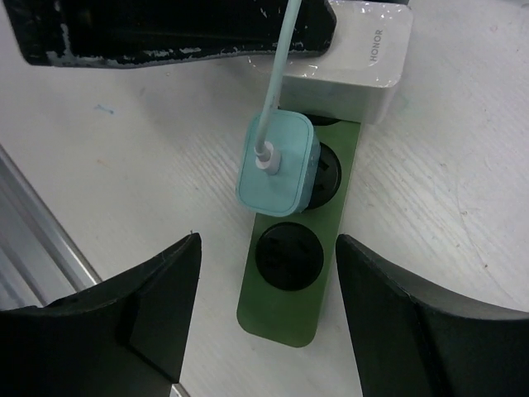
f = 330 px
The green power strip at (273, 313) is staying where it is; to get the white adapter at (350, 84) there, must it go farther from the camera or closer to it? Farther.
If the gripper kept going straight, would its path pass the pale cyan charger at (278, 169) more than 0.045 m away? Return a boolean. False
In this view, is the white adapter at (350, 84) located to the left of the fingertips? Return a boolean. False
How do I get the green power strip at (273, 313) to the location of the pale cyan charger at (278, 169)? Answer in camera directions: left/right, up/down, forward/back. Right by 0.002 m; up by 0.073 m; back by 0.045 m.
